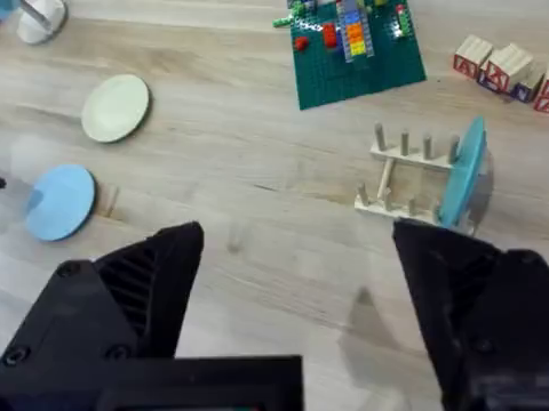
In camera coordinates, pixel (31, 49) has a depth of 76 centimeters.
Pixel (92, 37) appears at a camera distance of 72 centimeters.
The segment joining pixel (13, 283) and pixel (405, 361) has a length of 53 centimeters.
A straight line from pixel (432, 90) to pixel (92, 37) would be 57 centimeters long.
